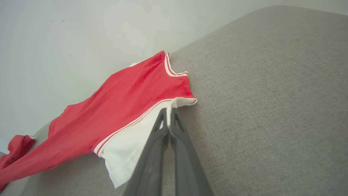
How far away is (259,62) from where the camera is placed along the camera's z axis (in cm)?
21.1

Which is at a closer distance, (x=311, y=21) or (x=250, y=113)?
(x=250, y=113)

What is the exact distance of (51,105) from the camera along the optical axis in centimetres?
67.6

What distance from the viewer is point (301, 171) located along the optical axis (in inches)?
4.42

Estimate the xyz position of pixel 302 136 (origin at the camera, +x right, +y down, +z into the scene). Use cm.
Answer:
(12.7, 3.8, 12.7)

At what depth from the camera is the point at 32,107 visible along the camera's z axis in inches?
26.52

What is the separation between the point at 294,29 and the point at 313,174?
0.244m

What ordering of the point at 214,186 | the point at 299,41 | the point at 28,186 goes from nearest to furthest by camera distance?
the point at 214,186 → the point at 299,41 → the point at 28,186

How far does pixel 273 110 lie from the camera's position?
0.154m

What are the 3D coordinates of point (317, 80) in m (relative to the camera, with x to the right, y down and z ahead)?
(0.173, -0.021, 0.152)

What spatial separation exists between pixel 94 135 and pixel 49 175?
0.161 meters

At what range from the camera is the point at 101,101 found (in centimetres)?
30.7

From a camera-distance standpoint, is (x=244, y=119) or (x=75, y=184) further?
(x=75, y=184)

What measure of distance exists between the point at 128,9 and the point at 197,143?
0.496 metres

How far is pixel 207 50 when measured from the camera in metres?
0.311

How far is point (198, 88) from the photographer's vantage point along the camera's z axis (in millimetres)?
231

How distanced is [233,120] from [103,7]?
533 millimetres

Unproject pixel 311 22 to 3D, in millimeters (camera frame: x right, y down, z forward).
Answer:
(246, -135, 223)

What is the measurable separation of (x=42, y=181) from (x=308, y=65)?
517mm

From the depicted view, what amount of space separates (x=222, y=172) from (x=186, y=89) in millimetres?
129

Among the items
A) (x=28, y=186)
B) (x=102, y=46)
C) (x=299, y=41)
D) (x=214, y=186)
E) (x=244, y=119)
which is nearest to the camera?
(x=214, y=186)

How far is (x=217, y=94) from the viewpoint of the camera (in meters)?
0.205

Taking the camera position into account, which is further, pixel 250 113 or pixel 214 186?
pixel 250 113
